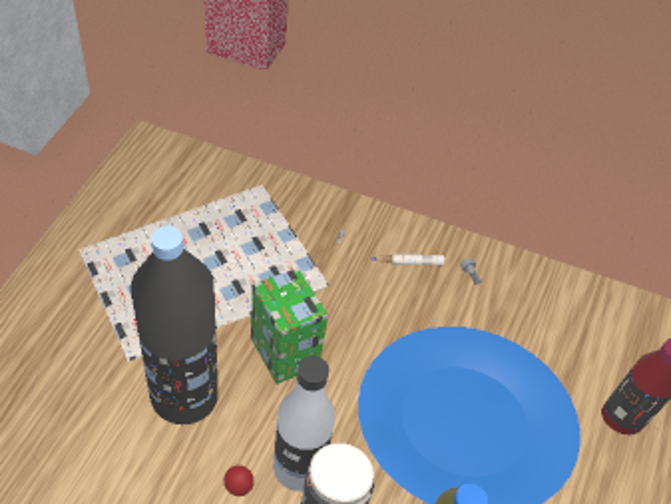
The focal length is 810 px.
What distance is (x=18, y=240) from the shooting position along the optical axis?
2179mm

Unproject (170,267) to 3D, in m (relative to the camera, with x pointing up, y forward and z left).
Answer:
(-0.015, 0.784, 0.162)

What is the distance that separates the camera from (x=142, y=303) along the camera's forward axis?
0.808 metres

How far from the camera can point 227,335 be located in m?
1.076

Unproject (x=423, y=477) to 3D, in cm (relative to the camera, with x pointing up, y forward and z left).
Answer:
(-26.2, 97.0, -9.7)

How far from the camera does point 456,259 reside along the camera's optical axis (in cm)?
119.3

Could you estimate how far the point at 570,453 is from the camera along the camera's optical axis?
1006 mm

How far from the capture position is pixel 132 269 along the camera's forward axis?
1.128 m

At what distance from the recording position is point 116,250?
1.148 metres

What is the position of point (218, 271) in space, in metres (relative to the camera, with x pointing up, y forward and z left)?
(-0.028, 1.141, 0.167)

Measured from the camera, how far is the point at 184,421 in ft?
3.214

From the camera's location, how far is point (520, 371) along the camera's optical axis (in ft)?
3.525
